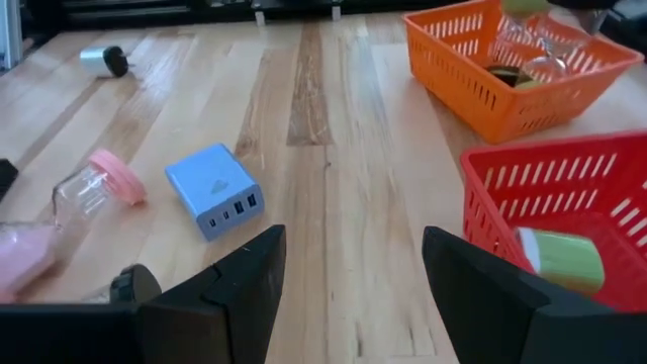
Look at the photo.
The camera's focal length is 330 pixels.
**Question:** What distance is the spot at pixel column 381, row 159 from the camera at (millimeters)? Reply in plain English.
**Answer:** Around 256 millimetres.

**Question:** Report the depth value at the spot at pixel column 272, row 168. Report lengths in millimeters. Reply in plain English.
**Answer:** The depth is 258 millimetres.

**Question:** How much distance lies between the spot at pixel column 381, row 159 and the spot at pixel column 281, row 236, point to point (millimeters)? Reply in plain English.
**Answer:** Around 173 millimetres.

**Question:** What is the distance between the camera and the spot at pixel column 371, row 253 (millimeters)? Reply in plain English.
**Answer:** About 200 millimetres from the camera.

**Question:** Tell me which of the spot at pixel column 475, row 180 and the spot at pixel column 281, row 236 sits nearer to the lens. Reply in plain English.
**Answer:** Closer: the spot at pixel column 281, row 236

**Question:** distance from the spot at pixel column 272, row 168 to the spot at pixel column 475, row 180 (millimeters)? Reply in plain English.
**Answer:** 151 millimetres or so.

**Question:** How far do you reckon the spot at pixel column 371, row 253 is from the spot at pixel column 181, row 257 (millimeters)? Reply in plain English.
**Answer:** Around 119 millimetres.

